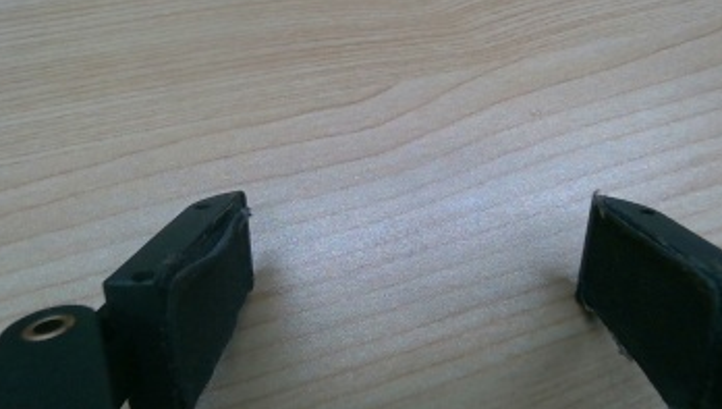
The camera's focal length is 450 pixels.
[INFO] nearer to lens (pixel (225, 337) / pixel (519, 108)): Pixel (225, 337).
[INFO] closest between pixel (1, 374) and pixel (615, 98): Pixel (1, 374).
[INFO] camera range to pixel (474, 104): 13 cm.
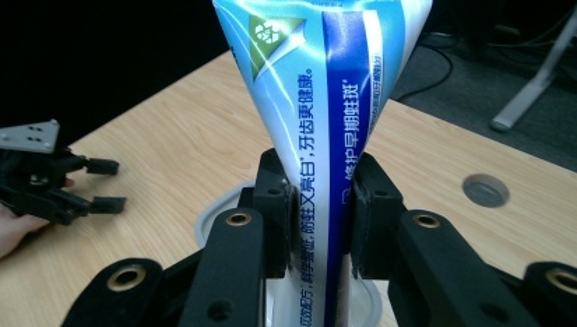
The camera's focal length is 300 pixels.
[INFO] nearer to lens (pixel (150, 90) / pixel (433, 85)): Pixel (150, 90).
[INFO] closest between pixel (148, 60) and pixel (101, 161): Pixel (101, 161).
[INFO] camera range to pixel (551, 214): 33 cm.
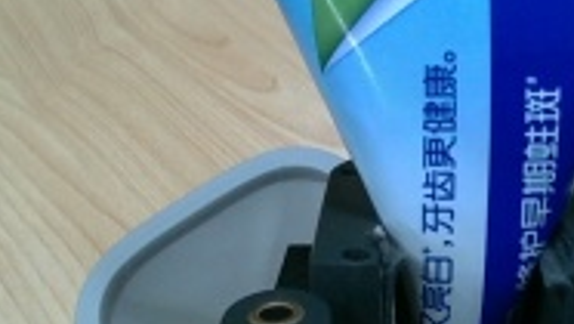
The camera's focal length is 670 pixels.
[INFO] nearer to lens (pixel (532, 41) / pixel (202, 263)): Pixel (532, 41).
[INFO] closest between pixel (498, 223) and pixel (32, 199): Pixel (498, 223).
[INFO] camera range to pixel (378, 16): 7 cm.
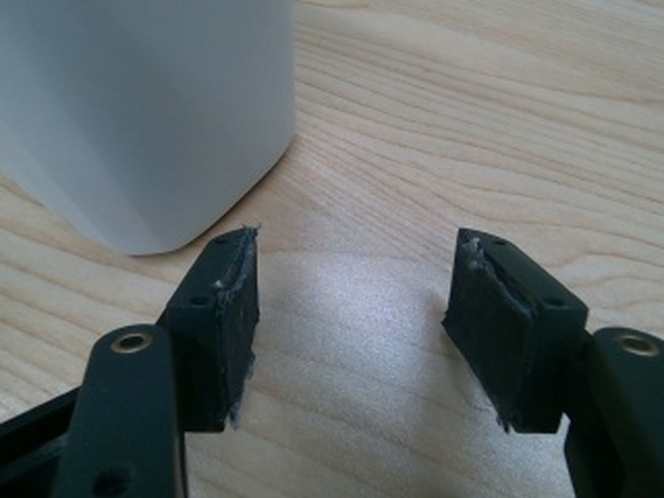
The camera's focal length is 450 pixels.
[INFO] nearer to lens (pixel (459, 169) / pixel (233, 177)): Pixel (233, 177).
[INFO] closest between pixel (154, 181) and pixel (459, 23): Pixel (154, 181).
[INFO] camera range to pixel (341, 312): 11 cm.
